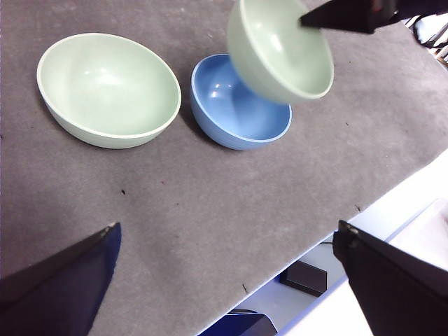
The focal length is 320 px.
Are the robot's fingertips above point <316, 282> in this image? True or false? true
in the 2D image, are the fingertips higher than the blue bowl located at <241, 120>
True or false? false
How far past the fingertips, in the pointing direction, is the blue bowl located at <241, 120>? 323 mm
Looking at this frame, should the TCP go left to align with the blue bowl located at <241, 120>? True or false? false
